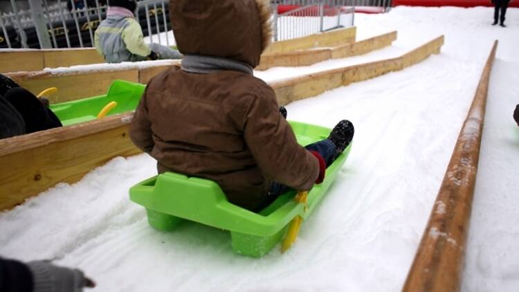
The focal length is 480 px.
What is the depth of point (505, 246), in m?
1.372
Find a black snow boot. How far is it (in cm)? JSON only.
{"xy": [342, 135], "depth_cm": 174.1}
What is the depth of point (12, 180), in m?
1.438
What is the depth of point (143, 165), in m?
1.801
